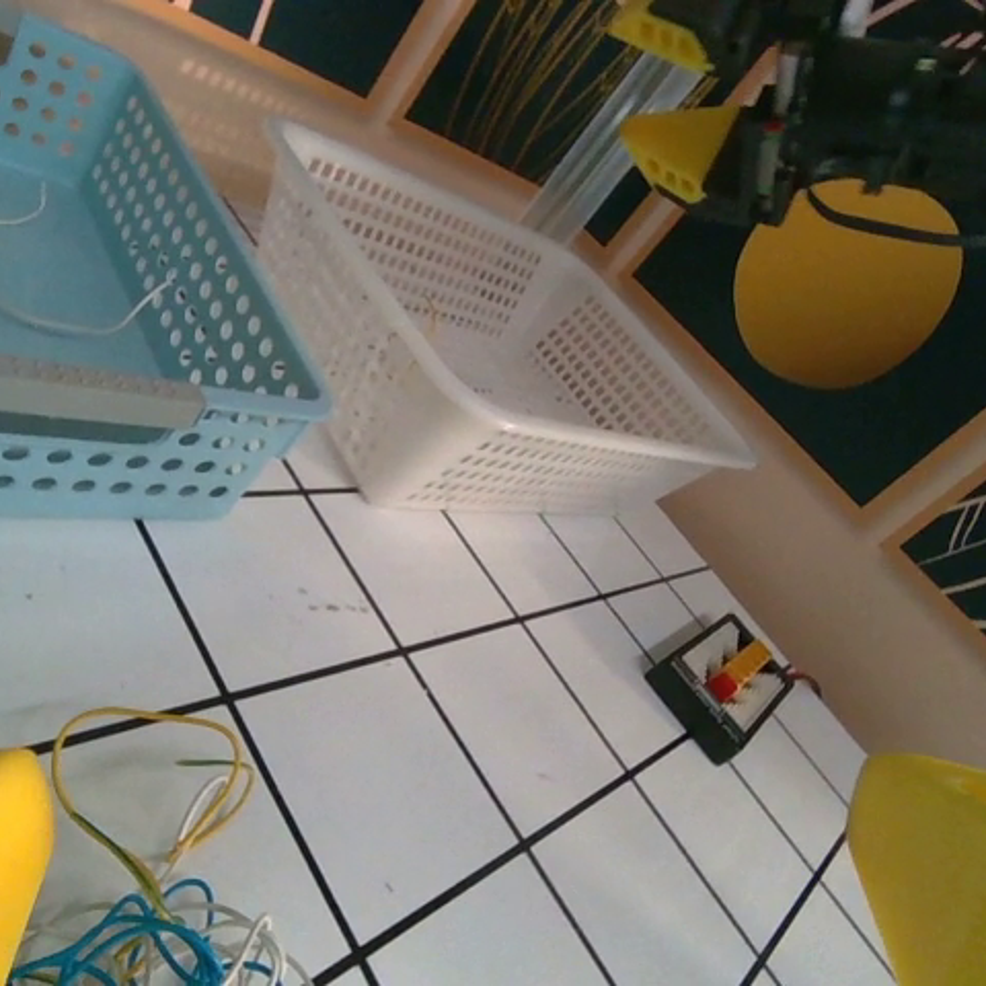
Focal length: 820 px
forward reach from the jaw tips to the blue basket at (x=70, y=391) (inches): 7
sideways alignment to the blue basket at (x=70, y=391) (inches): 4 to the left
